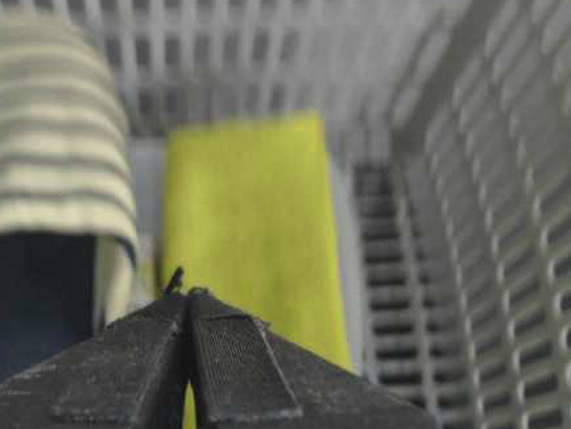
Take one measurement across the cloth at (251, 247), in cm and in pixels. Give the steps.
True size ≈ 7.8 cm
Opposite edges: (161, 257), (335, 239)
Size in pixels = √((335 - 161)² + (257 - 239)²) = 175 px
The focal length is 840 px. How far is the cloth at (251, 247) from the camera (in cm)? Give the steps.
Distance from the camera = focal length · true size / size in pixels = 840 · 7.8 / 175 = 37.4 cm
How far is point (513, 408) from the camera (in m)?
0.41
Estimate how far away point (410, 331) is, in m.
0.49
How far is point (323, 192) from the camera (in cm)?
37.9
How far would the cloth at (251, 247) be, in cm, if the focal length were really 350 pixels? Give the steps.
Distance from the camera = focal length · true size / size in pixels = 350 · 7.8 / 175 = 15.6 cm
